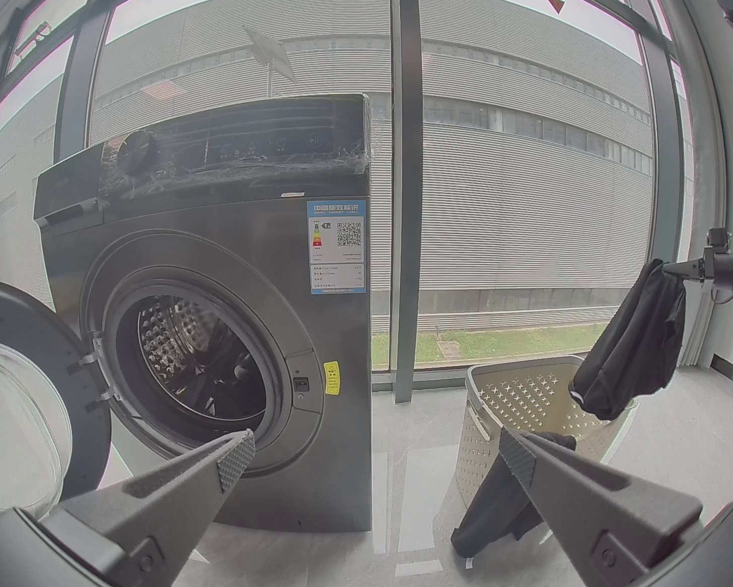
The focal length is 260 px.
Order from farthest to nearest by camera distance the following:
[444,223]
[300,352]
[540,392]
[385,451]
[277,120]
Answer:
[444,223] → [385,451] → [540,392] → [300,352] → [277,120]

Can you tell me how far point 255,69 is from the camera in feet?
2.46

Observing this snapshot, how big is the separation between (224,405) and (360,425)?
1.066 ft

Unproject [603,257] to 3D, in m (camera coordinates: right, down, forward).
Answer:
(1.173, -0.190, 1.018)

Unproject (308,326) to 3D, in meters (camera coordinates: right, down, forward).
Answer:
(-0.073, 0.042, 0.328)

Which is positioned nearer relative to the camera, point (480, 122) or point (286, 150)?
point (286, 150)

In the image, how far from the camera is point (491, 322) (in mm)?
1075

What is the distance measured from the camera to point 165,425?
384 mm

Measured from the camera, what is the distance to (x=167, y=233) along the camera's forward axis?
28.6cm

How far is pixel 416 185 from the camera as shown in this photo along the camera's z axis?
2.525 feet

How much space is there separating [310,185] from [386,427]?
0.83 m

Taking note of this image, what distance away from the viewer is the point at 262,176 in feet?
0.88

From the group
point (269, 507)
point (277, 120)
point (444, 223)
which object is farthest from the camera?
point (444, 223)

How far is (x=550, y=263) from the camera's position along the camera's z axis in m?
1.01

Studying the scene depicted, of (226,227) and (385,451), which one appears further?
(385,451)

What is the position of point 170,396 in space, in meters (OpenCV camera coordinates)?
(-0.407, 0.210, 0.446)

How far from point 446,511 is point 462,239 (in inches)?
35.50

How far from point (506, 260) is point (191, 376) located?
3.716 ft

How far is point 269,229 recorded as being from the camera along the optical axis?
291mm

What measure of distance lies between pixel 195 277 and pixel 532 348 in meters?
1.34

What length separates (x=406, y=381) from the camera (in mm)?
962

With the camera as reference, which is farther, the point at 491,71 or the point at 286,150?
the point at 491,71

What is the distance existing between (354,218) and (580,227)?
121.7cm
